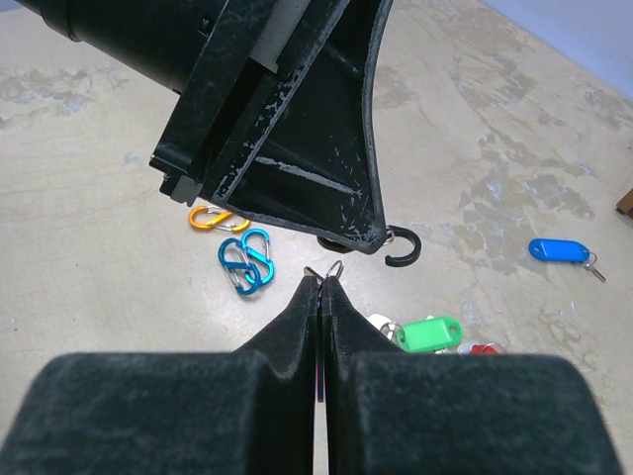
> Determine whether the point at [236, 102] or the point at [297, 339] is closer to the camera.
the point at [297, 339]
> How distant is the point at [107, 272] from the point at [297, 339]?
0.268 m
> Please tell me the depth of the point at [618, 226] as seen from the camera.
0.341 m
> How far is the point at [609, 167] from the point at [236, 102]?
0.409 m
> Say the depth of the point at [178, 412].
0.031 m
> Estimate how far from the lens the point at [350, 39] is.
0.116 m
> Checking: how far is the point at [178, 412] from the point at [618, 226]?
0.415 m
